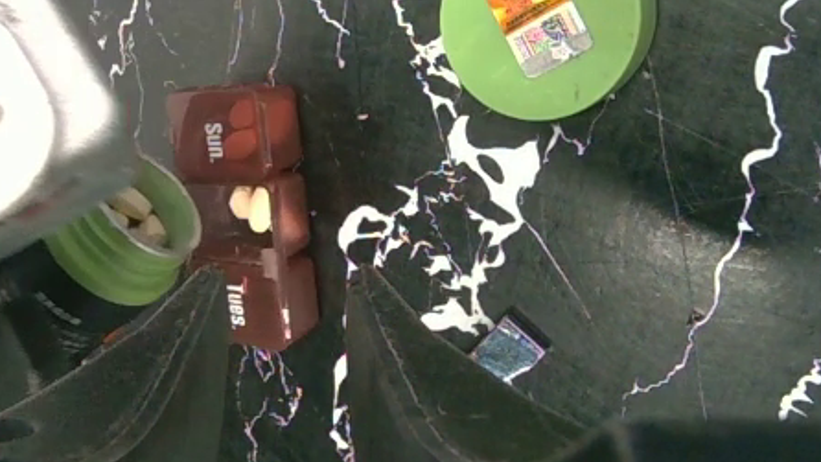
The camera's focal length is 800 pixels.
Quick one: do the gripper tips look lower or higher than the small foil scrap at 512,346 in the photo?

higher

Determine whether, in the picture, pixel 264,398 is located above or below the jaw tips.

below

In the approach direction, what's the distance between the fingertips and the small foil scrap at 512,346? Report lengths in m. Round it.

0.03 meters

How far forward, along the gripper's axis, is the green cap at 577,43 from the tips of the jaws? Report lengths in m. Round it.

0.06 meters

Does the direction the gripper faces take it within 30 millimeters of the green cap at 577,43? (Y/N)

N

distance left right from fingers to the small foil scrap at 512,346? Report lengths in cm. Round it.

right: 6 centimeters

